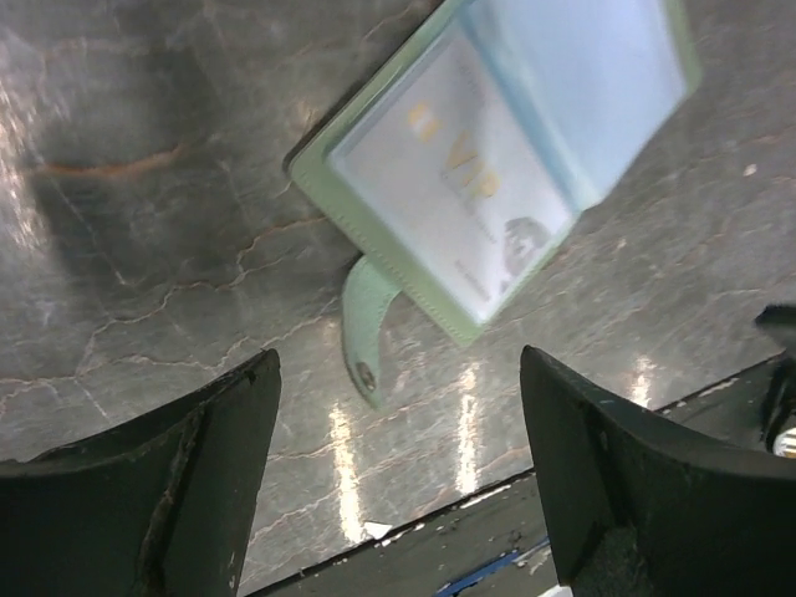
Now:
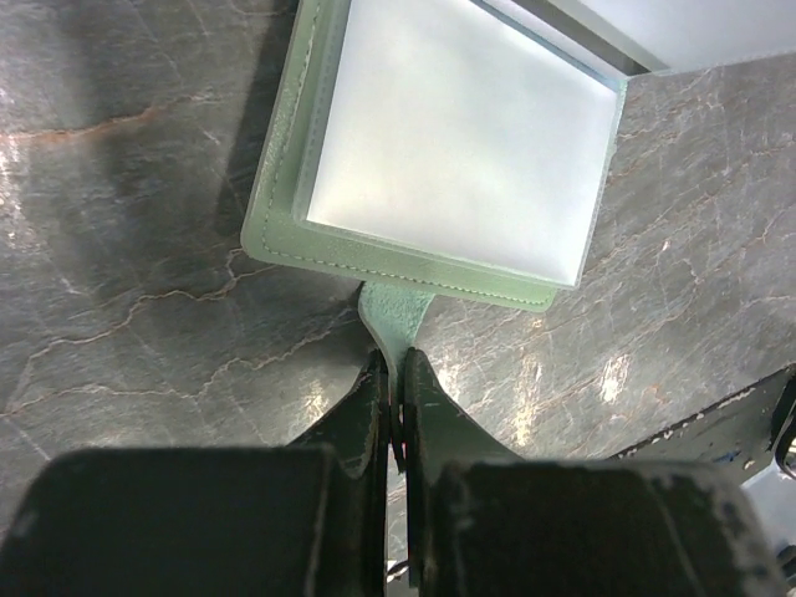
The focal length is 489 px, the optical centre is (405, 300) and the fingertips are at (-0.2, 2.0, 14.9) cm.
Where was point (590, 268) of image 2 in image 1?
[550, 263]
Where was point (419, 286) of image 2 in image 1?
[392, 278]
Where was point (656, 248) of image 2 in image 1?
[612, 245]
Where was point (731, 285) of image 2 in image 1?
[696, 278]
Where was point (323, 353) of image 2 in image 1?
[317, 335]
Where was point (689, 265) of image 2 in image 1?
[648, 260]
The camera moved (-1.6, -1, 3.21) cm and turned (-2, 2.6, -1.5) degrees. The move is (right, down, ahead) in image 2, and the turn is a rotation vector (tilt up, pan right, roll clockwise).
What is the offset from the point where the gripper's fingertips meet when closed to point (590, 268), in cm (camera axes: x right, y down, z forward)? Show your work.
Same point in image 1: (550, 263)
Lens distortion: small
With the camera's turn undone = (550, 263) rotated by (2, -2.6, 1.5) degrees = (528, 250)
Parallax in x = 528 - 590 = -62 px
Pixels from centre = 528 - 405 = 123 px
Depth = (focal length · move right - pixels from centre · move ahead) / parallax = (489 · (-1.6) - 123 · 3.21) / (-62) = (-782.4 - 394.83) / (-62) = -1177.23 / (-62) = 19.0 cm
Right of the camera = (x - centre x) · depth / focal length = (590 - 405) · 19.0 / 489 = 7.2 cm
Down from the camera = (y - centre y) · depth / focal length = (268 - 300) · 19.0 / 489 = -1.2 cm
From the fingertips = (right, down, depth) - fingertips = (7.2, -1.2, 19.0) - (-0.2, 2.0, 14.9) = (7.4, -3.2, 4.1) cm
If I closed now, would that point be between the fingertips? no
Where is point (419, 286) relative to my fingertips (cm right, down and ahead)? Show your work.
Same point in image 1: (392, 278)
Lens distortion: small
With the camera's turn undone = (392, 278) rotated by (2, -2.6, 1.5) degrees = (371, 260)
Parallax in x = 371 - 419 = -48 px
Pixels from centre = 371 - 405 = -34 px
Depth = (focal length · move right - pixels from centre · move ahead) / parallax = (489 · (-1.6) - (-34) · 3.21) / (-48) = (-782.4 - (-109.14)) / (-48) = -673.26 / (-48) = 14.0 cm
Right of the camera = (x - centre x) · depth / focal length = (419 - 405) · 14.0 / 489 = 0.4 cm
Down from the camera = (y - centre y) · depth / focal length = (286 - 300) · 14.0 / 489 = -0.4 cm
From the fingertips = (right, down, depth) - fingertips = (0.4, -0.4, 14.0) - (-0.2, 2.0, 14.9) = (0.6, -2.4, -0.9) cm
If I closed now, would that point be between the fingertips? no
